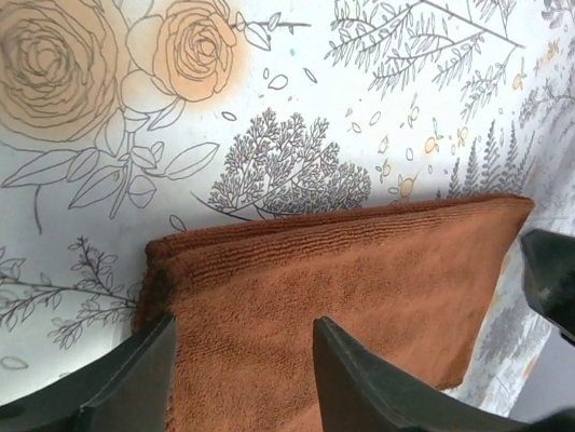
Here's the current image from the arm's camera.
the brown cloth at (391, 269) offset from fingertips along pointing direction (millimetres): 63
gripper lateral delta to the brown cloth at (391, 269) (millimetres): right 70
